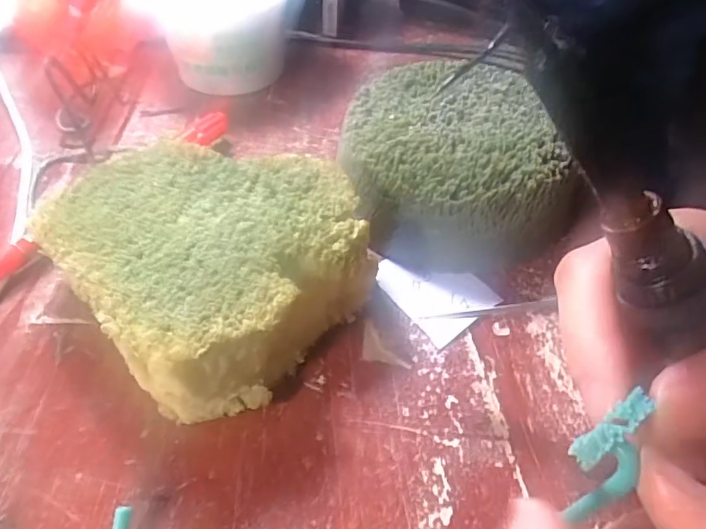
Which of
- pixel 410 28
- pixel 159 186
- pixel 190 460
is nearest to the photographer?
pixel 190 460

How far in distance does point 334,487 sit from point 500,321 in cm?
9.1

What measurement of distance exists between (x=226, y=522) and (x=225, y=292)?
2.72 inches

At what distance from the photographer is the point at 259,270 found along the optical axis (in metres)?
0.162

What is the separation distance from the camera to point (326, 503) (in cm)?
15.6

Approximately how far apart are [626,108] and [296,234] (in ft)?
2.020

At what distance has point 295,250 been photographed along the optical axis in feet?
0.560

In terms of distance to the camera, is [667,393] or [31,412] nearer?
[667,393]

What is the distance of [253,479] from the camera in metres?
0.160

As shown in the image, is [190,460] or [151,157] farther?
[151,157]

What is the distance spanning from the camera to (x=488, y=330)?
200mm

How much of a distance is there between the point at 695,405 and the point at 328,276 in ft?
0.358

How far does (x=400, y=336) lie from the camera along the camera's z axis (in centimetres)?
19.8

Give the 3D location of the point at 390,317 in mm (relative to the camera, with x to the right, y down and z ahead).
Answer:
(15, 21, 203)

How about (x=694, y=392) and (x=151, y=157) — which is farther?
(x=151, y=157)

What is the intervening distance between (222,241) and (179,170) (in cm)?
4.3

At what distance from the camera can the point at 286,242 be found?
0.171 metres

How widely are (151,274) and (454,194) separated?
11.3cm

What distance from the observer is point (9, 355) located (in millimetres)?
187

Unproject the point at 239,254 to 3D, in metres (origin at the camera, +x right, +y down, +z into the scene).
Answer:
(-0.037, -0.003, 0.166)

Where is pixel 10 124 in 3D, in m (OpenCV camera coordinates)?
(-0.187, -0.076, 0.276)

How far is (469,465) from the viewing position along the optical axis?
165 millimetres

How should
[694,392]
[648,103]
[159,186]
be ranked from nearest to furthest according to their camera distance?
1. [694,392]
2. [159,186]
3. [648,103]
